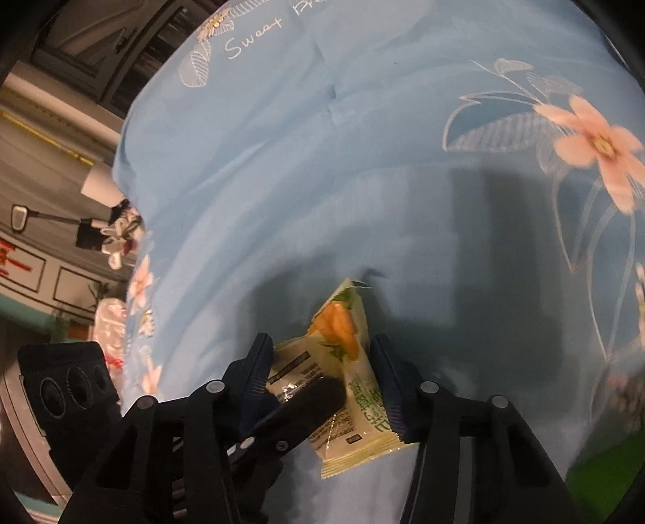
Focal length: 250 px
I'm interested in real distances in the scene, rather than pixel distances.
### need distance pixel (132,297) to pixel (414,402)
A string stretched from pixel (132,297) to pixel (414,402) would measure 49.2 centimetres.

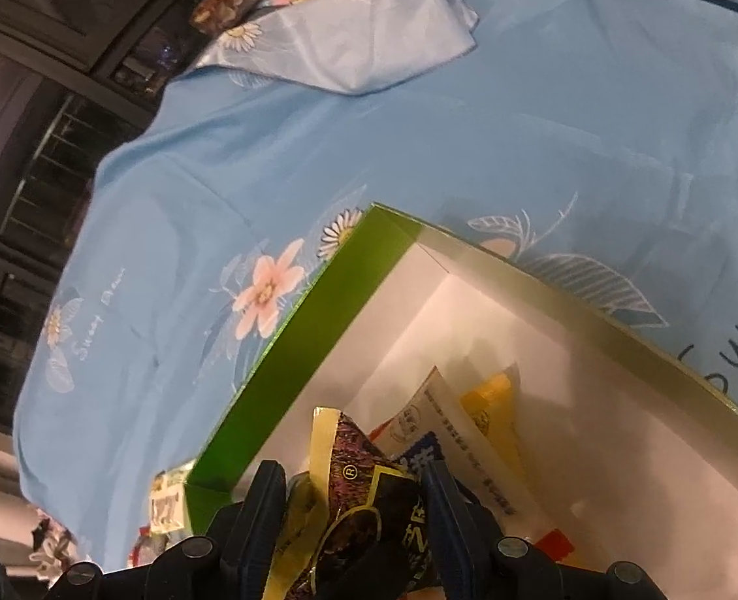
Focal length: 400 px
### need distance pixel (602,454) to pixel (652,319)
A string stretched from pixel (602,454) to pixel (652,319) would measure 6.6 centimetres.

